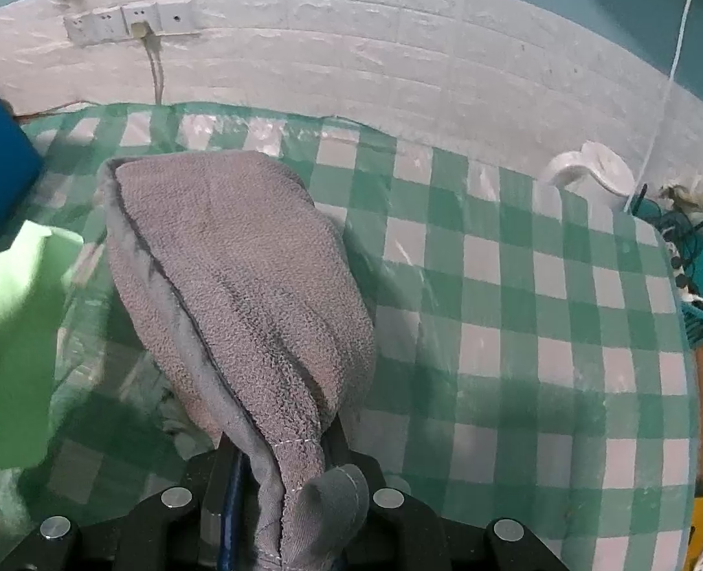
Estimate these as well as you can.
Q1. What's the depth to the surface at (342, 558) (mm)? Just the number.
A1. 65

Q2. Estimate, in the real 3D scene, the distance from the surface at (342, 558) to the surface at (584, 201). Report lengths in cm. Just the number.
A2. 34.6

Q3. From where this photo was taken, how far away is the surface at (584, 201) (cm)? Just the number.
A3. 30.8

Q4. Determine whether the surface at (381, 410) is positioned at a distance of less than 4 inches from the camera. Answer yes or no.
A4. no

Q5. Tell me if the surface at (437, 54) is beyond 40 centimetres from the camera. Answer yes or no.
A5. yes

